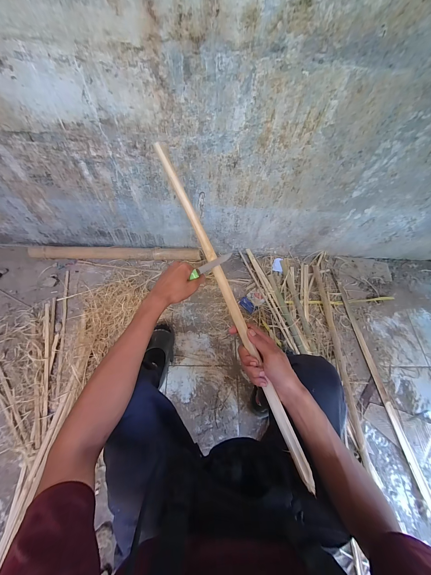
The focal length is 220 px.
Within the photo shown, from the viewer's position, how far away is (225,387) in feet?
3.11

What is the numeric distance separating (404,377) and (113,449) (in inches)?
48.49

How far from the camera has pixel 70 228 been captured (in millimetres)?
1082

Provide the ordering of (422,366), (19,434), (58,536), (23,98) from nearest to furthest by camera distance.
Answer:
(58,536) → (23,98) → (19,434) → (422,366)

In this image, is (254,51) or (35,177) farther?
(35,177)

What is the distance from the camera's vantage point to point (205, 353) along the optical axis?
1.00 metres

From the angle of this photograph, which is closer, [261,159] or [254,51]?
[254,51]

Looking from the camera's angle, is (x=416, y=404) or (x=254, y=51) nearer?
(x=254, y=51)

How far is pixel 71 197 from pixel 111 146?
34.0cm

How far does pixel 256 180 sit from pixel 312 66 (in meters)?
0.34

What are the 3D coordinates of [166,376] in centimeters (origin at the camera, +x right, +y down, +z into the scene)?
(-21.3, 38.5, 94.6)

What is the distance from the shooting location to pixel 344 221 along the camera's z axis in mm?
1043

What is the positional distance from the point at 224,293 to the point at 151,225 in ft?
2.54

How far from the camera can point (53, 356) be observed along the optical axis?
0.94 metres

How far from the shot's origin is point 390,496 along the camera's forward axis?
0.82 meters

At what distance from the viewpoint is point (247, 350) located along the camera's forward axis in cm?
40.9

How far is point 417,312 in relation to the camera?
1.18 metres

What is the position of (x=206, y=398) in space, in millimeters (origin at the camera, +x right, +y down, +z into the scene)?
(-38, 470, 919)

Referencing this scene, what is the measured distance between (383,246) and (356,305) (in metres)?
0.39

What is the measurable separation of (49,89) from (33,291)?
0.88 metres

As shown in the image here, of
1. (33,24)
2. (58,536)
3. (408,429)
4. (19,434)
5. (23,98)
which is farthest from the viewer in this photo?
(408,429)

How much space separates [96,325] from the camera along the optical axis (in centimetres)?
94.3

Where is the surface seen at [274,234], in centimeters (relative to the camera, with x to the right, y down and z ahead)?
(29.8, -26.8, 111.0)
